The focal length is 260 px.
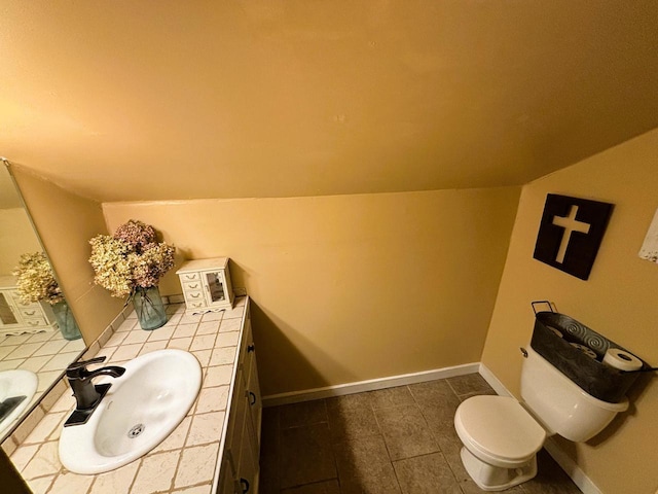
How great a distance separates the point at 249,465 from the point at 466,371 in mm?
1685

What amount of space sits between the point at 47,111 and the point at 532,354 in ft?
6.95

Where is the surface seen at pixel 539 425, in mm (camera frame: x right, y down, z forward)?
(1037, 879, 1292)

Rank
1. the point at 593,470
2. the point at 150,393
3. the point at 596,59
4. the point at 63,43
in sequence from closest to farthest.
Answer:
the point at 63,43 → the point at 596,59 → the point at 150,393 → the point at 593,470

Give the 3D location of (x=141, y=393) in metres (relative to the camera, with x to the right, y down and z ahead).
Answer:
(-0.74, 0.57, 1.03)

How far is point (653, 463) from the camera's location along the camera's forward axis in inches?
41.9

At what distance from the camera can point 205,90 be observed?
2.26 feet

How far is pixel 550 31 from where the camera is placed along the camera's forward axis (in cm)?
62

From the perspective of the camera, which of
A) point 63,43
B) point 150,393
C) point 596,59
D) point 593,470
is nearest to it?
point 63,43

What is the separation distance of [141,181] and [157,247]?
0.29 m

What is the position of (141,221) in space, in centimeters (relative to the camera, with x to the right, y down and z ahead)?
(-94, -13, 131)

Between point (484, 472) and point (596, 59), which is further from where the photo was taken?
point (484, 472)

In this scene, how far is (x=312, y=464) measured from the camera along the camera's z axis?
149 cm

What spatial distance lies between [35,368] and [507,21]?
1686 mm

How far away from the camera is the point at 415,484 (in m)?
1.40

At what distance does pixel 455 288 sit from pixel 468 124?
3.78 feet

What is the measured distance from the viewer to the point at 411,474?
1.44 metres

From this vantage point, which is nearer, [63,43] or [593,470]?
[63,43]

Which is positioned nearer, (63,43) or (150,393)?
(63,43)

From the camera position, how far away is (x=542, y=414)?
1.30 metres

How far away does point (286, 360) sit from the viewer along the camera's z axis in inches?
68.8

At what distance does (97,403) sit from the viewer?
34.4 inches

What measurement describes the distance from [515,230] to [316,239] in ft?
4.15
